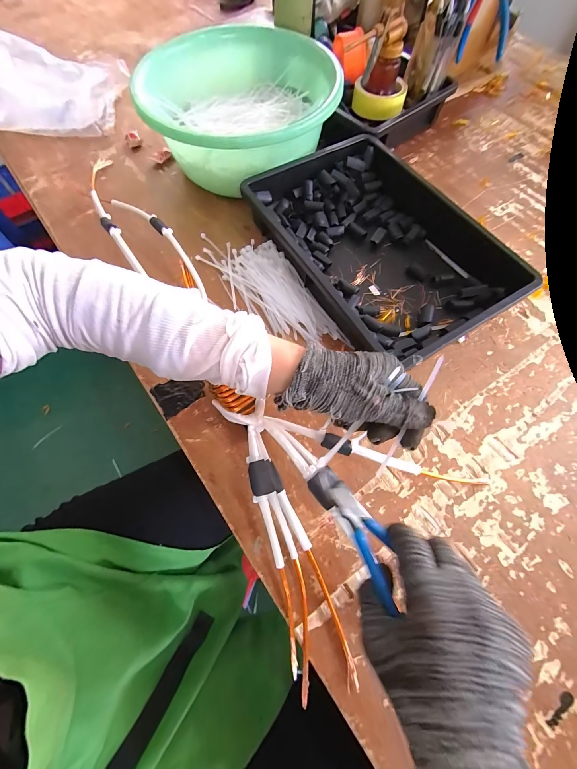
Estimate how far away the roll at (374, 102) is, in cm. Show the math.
Edges: (352, 99), (405, 99)
Physical size: about 9.9 cm
Size in pixels = 405 - 352 = 53 px
Focal length: about 290 px
Depth = focal length * physical size / size in pixels = 290 * 9.9 / 53 = 54.2 cm
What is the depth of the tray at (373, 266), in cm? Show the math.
Edges: (319, 151), (464, 335)
Physical size: about 34.8 cm
Size in pixels = sqrt((464 - 319)^2 + (335 - 151)^2) = 234 px
Depth = focal length * physical size / size in pixels = 290 * 34.8 / 234 = 43.1 cm
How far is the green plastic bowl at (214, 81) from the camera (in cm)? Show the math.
Edges: (129, 92), (343, 92)
Physical size: about 35.8 cm
Size in pixels = 343 - 129 = 214 px
Depth = focal length * physical size / size in pixels = 290 * 35.8 / 214 = 48.5 cm
